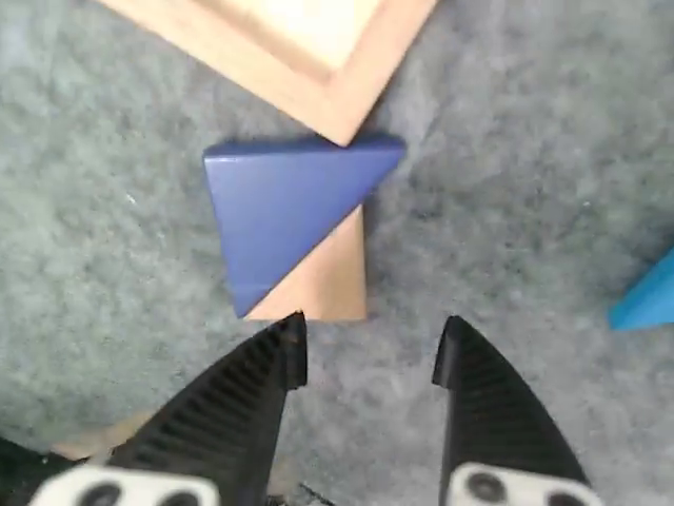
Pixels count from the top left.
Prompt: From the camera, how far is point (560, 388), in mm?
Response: 149 mm

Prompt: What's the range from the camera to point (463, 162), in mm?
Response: 115 mm

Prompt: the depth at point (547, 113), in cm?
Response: 10.9 cm

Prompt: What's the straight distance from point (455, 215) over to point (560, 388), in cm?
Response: 7.0 cm

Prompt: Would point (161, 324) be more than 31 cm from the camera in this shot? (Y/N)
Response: N

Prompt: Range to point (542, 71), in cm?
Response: 10.5 cm

